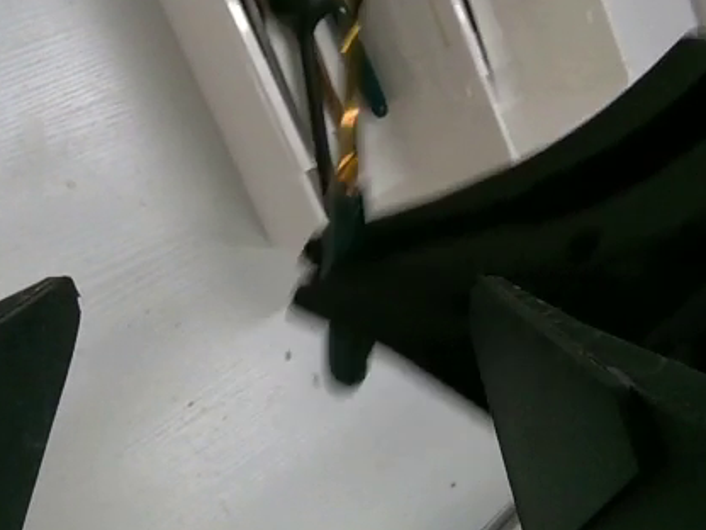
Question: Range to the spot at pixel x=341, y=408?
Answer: 45.8 centimetres from the camera.

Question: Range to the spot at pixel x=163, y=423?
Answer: 38.8 centimetres from the camera.

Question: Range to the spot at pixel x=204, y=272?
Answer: 40.0 centimetres from the camera.

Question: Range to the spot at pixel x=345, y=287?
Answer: 17.8 centimetres from the camera.

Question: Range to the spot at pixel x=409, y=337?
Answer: 17.9 centimetres from the camera.

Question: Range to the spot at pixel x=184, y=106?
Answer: 39.0 centimetres from the camera.

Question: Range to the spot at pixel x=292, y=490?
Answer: Looks like 43.8 centimetres.

